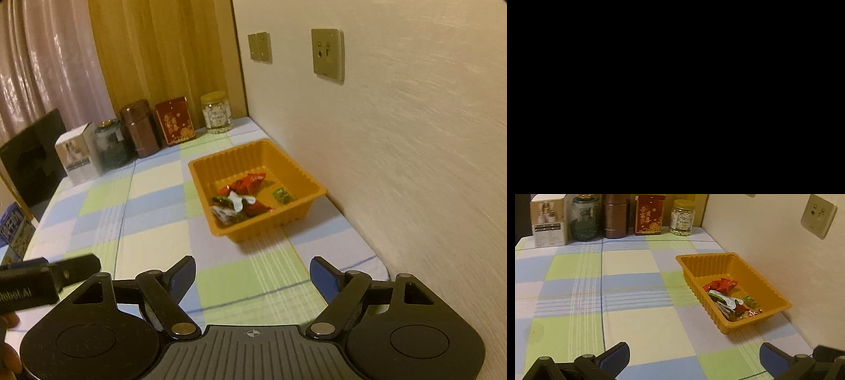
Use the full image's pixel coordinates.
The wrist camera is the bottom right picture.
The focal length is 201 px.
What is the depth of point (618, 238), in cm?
71.7
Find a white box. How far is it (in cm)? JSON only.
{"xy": [550, 218], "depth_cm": 52.5}
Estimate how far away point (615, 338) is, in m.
0.38
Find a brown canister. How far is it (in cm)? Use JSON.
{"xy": [615, 212], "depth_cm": 65.0}
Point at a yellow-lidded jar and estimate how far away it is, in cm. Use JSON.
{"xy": [683, 217], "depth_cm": 77.1}
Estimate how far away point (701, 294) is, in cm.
44.2
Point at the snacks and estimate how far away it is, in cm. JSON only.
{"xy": [728, 300], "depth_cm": 46.0}
